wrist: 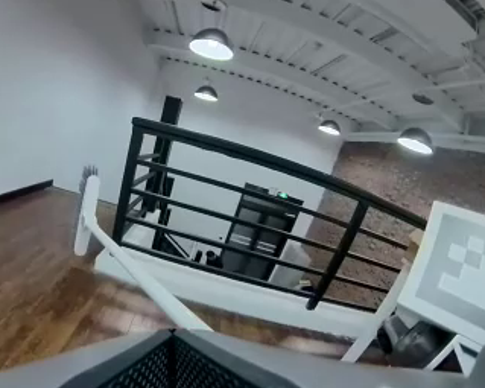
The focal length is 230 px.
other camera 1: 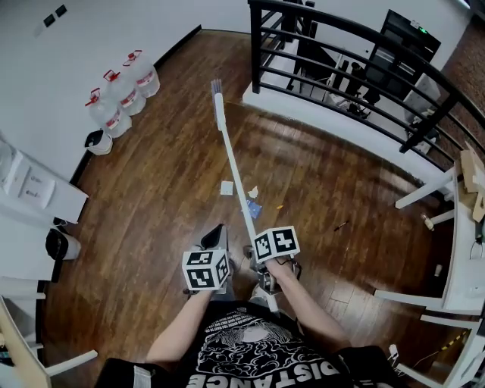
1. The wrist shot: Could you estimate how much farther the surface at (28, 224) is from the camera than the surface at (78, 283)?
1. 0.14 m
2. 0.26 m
2
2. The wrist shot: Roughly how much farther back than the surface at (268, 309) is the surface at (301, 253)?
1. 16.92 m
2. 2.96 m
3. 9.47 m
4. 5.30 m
4
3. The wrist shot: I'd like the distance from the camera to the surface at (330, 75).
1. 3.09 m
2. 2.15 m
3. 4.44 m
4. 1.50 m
3
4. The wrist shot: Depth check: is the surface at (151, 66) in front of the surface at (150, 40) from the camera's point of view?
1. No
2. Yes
1
